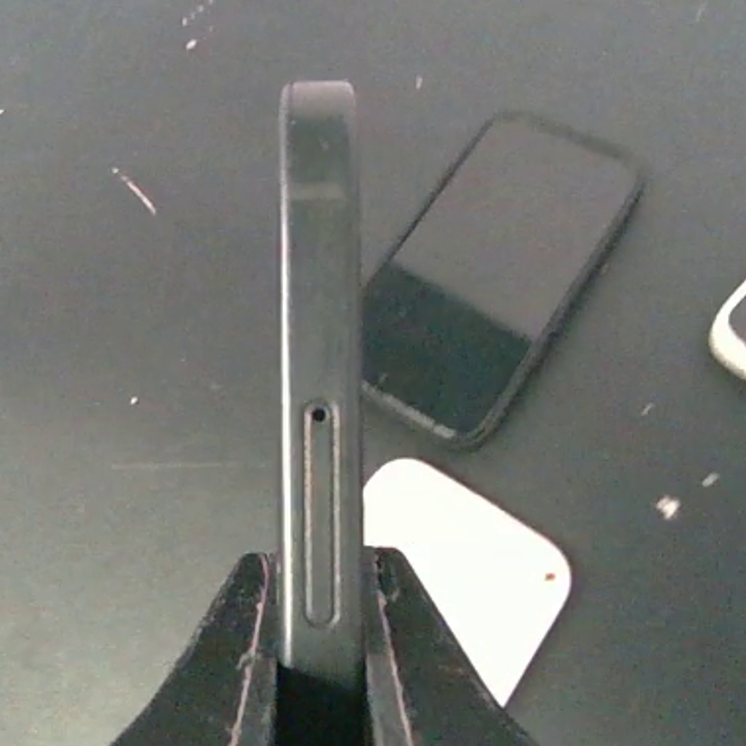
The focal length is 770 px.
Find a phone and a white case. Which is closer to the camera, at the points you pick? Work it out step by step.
Phone: pixel (468, 301), depth: about 30.7 cm
White case: pixel (739, 356), depth: about 27.8 cm
Comparison: 27.8 < 30.7
Closer: white case
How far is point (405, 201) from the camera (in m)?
0.349
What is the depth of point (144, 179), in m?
0.389
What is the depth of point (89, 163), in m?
0.401
